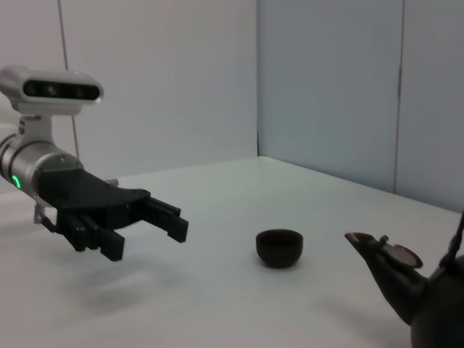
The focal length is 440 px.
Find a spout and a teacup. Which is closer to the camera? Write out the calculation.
Spout: at (384, 262), depth ≈ 29.6 cm
Teacup: at (280, 247), depth ≈ 44.5 cm
Compare the depths: 29.6 < 44.5
Closer to the camera: spout
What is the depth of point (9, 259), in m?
0.501
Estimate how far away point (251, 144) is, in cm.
102.1
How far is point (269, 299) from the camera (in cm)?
40.1
